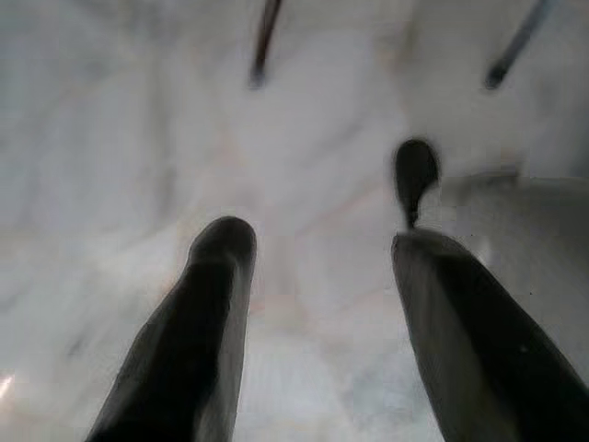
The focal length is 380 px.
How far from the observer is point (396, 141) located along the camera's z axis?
61.6 cm

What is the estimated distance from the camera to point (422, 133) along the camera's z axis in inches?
23.94

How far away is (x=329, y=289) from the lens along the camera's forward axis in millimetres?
649

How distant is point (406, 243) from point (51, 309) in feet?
2.989

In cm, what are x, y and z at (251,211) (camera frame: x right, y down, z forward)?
(-8.1, -1.6, 66.0)

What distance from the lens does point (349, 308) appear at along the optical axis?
0.646m

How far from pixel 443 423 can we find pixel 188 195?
0.655 metres

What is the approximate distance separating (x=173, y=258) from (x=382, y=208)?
15.28 inches

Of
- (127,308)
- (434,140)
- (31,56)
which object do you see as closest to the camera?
(434,140)

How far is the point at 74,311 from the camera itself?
77.8 cm

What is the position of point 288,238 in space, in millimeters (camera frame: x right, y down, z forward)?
(-16, 32, 655)

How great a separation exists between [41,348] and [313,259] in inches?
24.72

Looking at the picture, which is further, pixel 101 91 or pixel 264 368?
pixel 101 91

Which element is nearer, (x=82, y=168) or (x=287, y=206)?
(x=287, y=206)

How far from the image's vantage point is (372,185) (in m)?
0.627

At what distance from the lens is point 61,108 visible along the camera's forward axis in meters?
0.829

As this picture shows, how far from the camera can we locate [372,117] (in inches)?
24.37

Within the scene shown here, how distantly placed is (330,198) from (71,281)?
1.889ft

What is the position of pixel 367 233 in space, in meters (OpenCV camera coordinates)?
(0.118, 0.022, 0.633)

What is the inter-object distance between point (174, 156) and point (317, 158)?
270 millimetres

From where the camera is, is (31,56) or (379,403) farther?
(31,56)

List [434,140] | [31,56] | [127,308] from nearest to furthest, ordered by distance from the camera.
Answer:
[434,140]
[127,308]
[31,56]

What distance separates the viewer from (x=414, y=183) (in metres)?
0.604
